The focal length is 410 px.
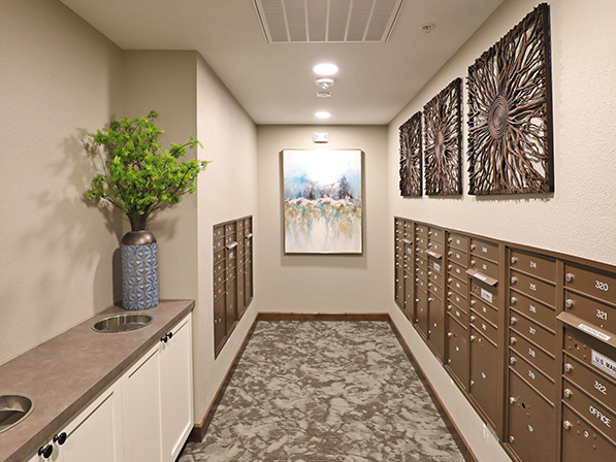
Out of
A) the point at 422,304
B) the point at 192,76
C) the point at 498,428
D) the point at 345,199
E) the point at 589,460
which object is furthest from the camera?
the point at 345,199

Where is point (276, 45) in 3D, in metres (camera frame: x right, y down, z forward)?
(-0.18, -1.06, 2.32)

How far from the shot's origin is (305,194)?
4867 millimetres

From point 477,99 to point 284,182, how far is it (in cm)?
305

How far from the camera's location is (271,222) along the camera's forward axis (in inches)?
194

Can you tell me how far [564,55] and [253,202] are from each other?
3564mm

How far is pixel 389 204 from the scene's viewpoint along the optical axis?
4.73 m

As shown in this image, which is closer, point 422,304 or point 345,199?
point 422,304

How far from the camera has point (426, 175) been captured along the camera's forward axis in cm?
309

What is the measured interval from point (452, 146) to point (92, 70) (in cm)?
205

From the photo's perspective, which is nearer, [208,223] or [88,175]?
[88,175]

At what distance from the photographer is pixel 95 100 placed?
2134mm

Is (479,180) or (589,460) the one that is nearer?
(589,460)

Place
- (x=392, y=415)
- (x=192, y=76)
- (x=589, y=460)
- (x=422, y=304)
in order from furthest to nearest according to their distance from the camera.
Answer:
(x=422, y=304) > (x=392, y=415) > (x=192, y=76) > (x=589, y=460)

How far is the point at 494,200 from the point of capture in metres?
1.92

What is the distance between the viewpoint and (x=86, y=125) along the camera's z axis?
2056 millimetres

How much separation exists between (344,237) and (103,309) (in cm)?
310

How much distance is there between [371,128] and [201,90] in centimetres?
276

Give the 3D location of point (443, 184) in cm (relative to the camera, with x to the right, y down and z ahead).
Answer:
(88, -31, 266)

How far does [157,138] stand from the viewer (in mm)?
2371

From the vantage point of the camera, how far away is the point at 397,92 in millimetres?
3341

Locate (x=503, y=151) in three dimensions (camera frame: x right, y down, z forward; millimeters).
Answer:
(836, -343, 1757)

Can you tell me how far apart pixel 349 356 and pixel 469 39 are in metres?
2.80
